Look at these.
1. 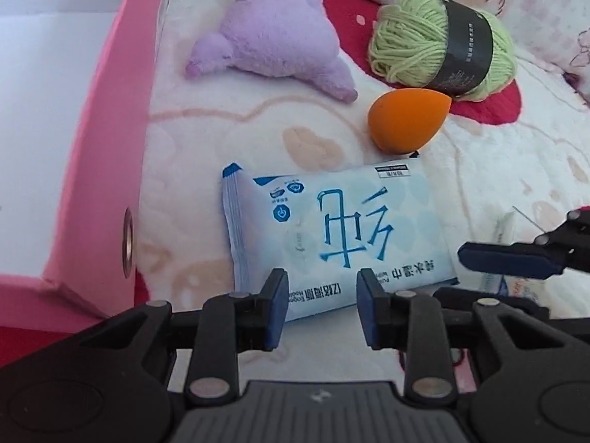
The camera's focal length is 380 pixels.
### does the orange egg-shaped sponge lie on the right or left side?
Right.

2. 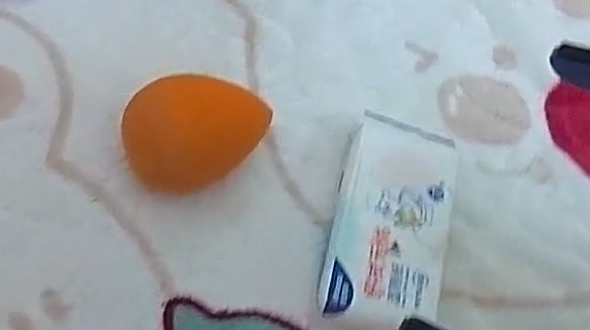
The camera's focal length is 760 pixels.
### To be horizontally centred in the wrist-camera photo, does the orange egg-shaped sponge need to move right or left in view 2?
Right.

